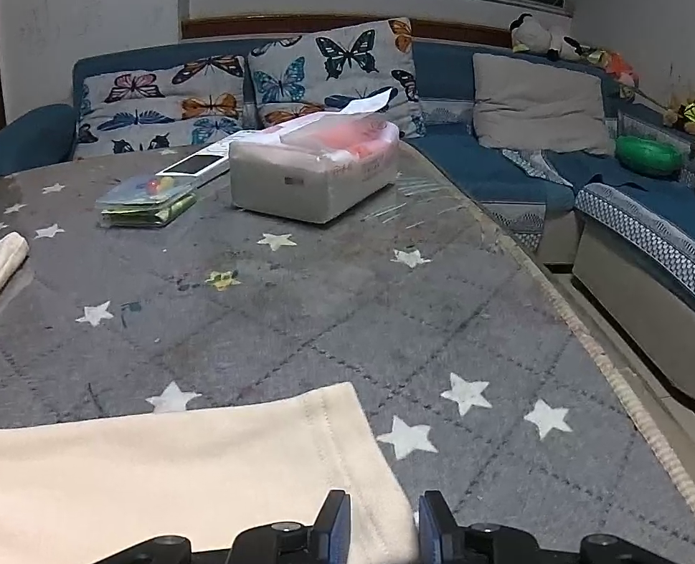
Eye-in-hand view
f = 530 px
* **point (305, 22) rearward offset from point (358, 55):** 33 cm
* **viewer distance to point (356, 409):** 20 cm
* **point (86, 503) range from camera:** 15 cm
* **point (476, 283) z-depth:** 31 cm
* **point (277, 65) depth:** 184 cm
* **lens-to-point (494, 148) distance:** 190 cm
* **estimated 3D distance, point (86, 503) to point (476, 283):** 24 cm
